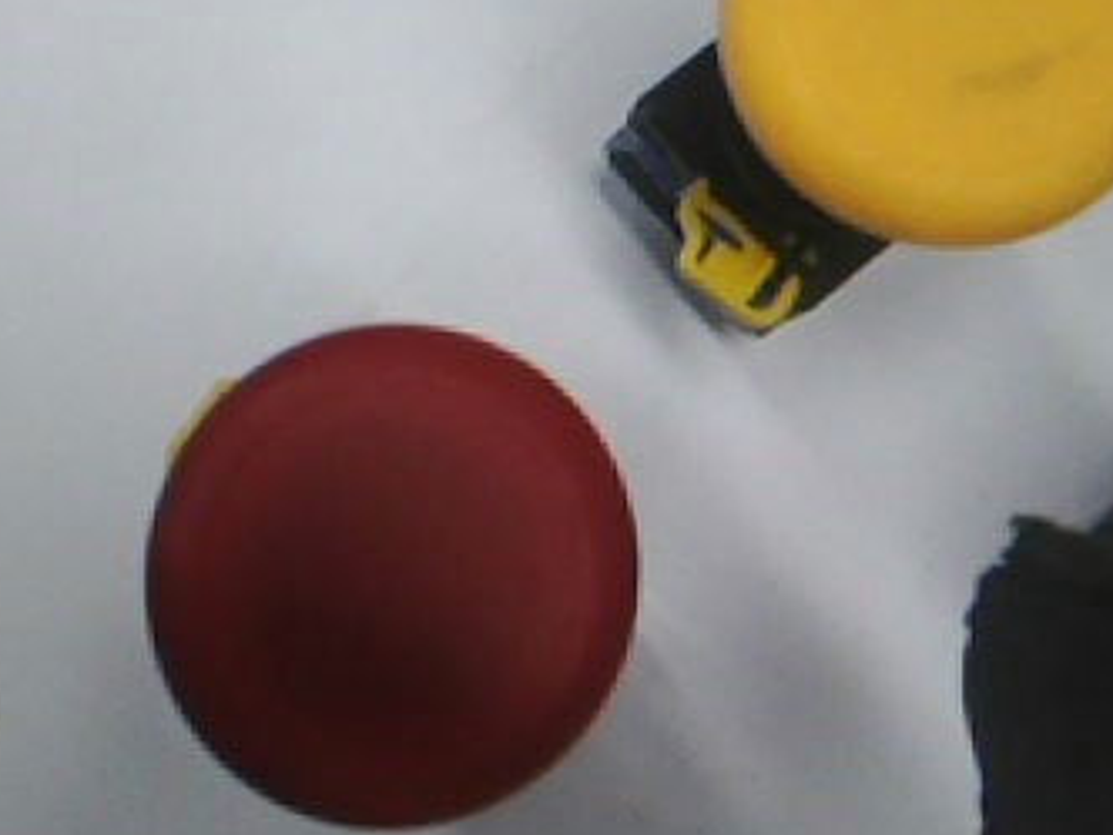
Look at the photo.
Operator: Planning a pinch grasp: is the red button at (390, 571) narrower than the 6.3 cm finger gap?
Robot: Yep
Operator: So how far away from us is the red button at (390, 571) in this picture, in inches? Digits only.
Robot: 5.0
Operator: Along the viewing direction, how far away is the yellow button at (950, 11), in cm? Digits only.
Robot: 13.5
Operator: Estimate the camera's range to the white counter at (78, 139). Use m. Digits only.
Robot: 0.206
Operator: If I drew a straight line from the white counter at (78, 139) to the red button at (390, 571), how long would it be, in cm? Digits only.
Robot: 9.9
